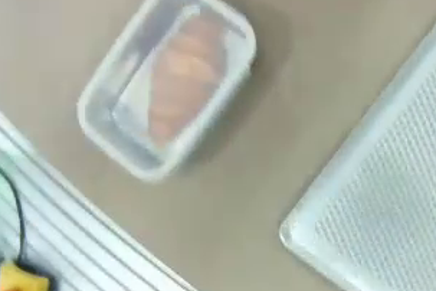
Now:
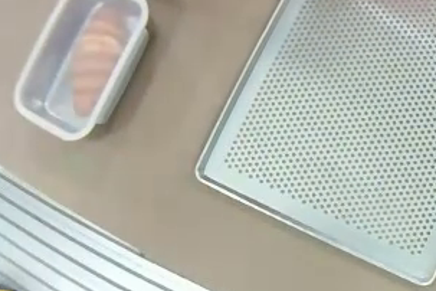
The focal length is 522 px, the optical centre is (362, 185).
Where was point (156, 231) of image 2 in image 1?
[225, 283]
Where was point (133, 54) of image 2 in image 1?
[229, 92]
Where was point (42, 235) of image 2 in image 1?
[91, 227]
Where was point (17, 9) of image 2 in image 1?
out of view
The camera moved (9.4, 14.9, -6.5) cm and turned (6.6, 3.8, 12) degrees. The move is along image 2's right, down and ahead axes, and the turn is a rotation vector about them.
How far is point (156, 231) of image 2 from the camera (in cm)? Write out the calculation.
In image 1: (225, 283)
Lens distortion: too large to triangulate
Depth by eye ≈ 59.5 cm
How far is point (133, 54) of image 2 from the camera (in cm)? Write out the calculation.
In image 1: (229, 92)
Lens distortion: too large to triangulate
Depth by eye ≈ 55.7 cm
